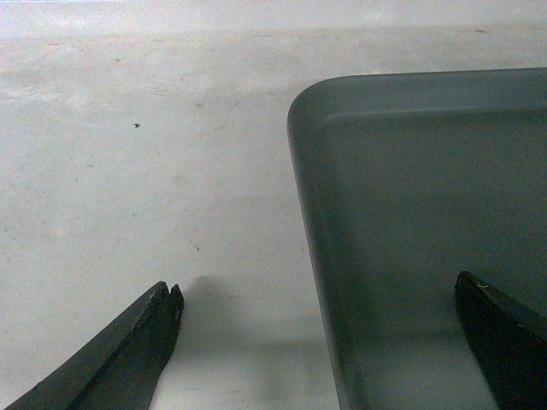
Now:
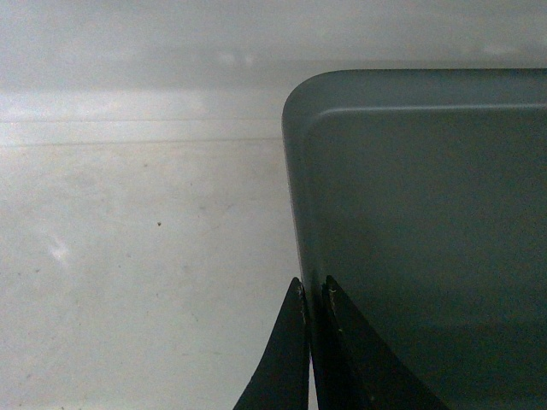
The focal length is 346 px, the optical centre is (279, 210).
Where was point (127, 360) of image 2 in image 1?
[85, 312]
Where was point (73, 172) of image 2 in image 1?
[14, 69]
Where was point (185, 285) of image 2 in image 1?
[177, 201]
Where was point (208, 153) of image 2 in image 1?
[203, 45]
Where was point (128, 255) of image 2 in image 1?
[90, 165]
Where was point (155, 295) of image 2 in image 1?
[132, 215]
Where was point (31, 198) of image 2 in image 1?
out of view
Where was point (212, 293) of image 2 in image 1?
[219, 210]
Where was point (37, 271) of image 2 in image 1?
out of view
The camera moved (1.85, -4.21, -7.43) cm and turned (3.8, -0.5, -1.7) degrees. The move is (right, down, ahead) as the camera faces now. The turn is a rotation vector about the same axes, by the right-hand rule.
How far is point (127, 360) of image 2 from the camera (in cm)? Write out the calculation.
In image 1: (85, 312)
Lens distortion: small
Corrected for the turn = (85, 312) rotated by (-3.8, 0.5, 1.7) degrees = (81, 331)
Disparity in x = 81 - 127 = -46 px
Pixels from centre = 81 - 279 = -198 px
Depth = (focal length * move right - pixels from centre * move ahead) / disparity = (346 * 1.85 - (-198) * (-7.43)) / (-46) = (640.1 - 1471.14) / (-46) = -831.04 / (-46) = 18.1 cm
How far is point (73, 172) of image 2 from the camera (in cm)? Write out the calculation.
In image 1: (14, 69)
Lens distortion: small
Corrected for the turn = (14, 69) rotated by (-3.8, 0.5, 1.7) degrees = (29, 88)
Disparity in y = 88 - 172 = -84 px
Pixels from centre = 88 - 210 = -122 px
Depth = (focal length * move down - pixels from centre * move ahead) / disparity = (346 * (-4.21) - (-122) * (-7.43)) / (-84) = (-1456.66 - 906.46) / (-84) = -2363.12 / (-84) = 28.1 cm
